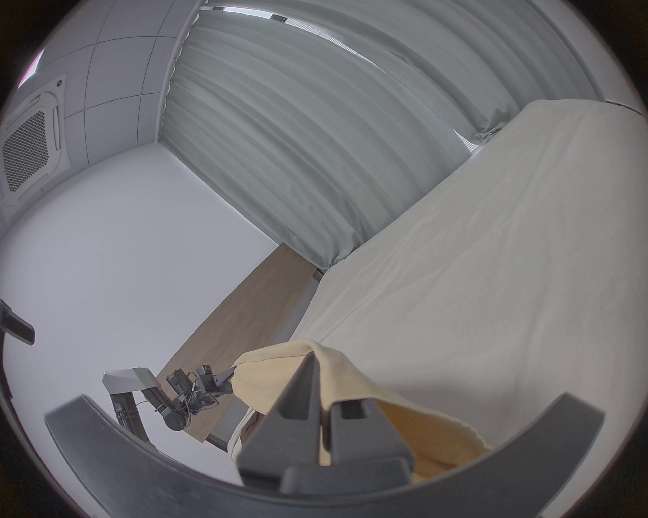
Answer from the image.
deeper of the surface at 348,288 and the surface at 305,289 ... surface at 305,289
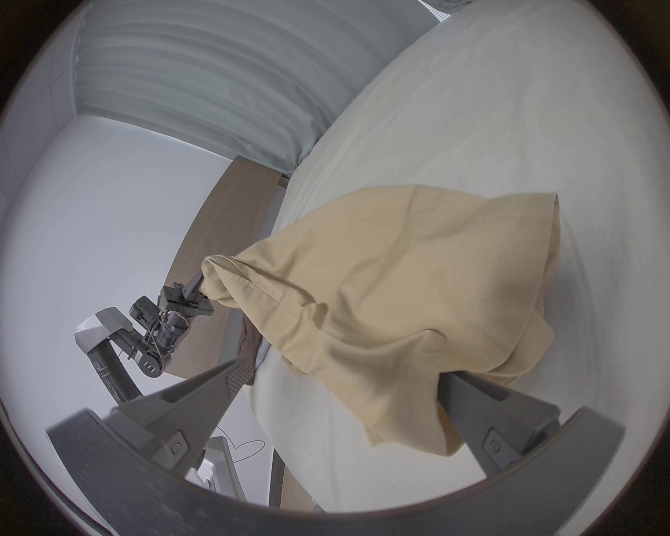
deeper of the surface at 355,242 and the surface at 256,168 ... surface at 256,168
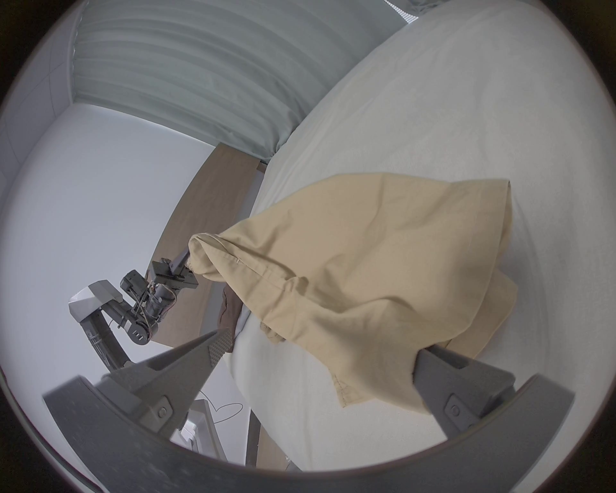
deeper of the surface at 320,101 and the surface at 436,134 ... surface at 320,101
